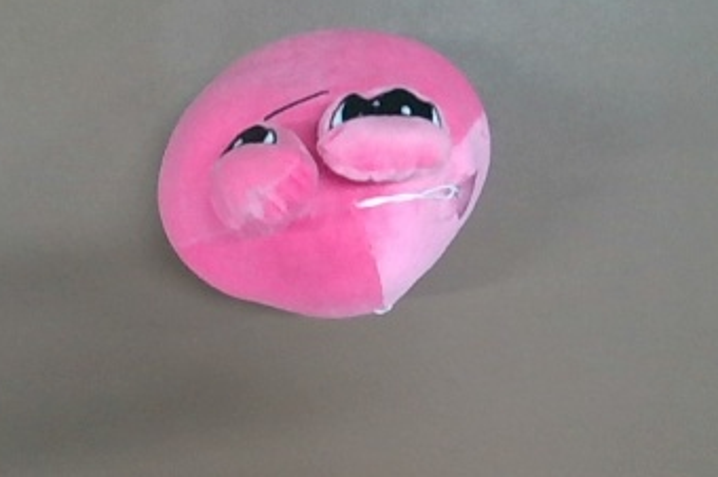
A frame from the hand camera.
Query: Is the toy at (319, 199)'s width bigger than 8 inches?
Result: nope
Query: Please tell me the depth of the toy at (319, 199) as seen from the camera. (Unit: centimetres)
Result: It's 37.6 centimetres away.
